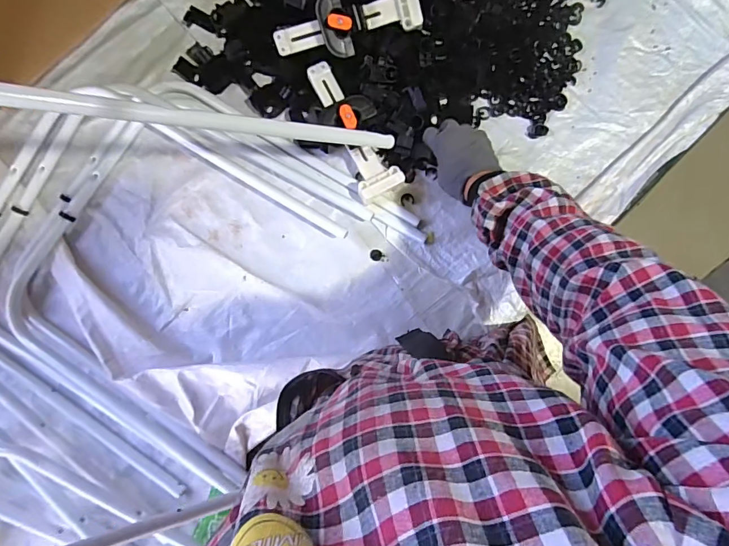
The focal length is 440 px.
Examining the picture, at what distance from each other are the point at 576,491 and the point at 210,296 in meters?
0.571

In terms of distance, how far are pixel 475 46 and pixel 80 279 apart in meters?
0.646

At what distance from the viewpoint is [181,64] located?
2.232 ft

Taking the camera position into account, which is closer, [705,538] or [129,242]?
[705,538]

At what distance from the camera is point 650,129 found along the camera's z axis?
23.30 inches

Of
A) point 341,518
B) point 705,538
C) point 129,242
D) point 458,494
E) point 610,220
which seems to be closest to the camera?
point 705,538

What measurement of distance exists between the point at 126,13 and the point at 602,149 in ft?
2.454

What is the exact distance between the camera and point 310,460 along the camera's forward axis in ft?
0.767

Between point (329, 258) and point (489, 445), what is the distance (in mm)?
458

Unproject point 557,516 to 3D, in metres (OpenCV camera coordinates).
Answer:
(0.069, 0.088, 0.154)

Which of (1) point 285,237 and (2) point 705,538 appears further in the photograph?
(1) point 285,237

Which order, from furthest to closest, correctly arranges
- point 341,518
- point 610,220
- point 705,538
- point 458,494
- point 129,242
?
1. point 129,242
2. point 610,220
3. point 341,518
4. point 458,494
5. point 705,538

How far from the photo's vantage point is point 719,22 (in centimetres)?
59.0

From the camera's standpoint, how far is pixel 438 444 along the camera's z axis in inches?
8.11

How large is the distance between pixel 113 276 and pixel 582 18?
0.780m

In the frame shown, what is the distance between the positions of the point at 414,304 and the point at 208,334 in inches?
11.65

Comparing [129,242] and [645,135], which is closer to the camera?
[645,135]

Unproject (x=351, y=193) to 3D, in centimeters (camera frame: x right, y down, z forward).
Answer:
(-1.6, -11.3, 62.6)

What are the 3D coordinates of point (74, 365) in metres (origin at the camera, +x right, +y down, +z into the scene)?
(-0.408, 0.132, 0.666)

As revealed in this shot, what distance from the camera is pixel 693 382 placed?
20.3 centimetres

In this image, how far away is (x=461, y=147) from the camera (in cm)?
51.7

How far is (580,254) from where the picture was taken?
1.106ft

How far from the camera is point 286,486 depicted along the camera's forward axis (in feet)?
0.746
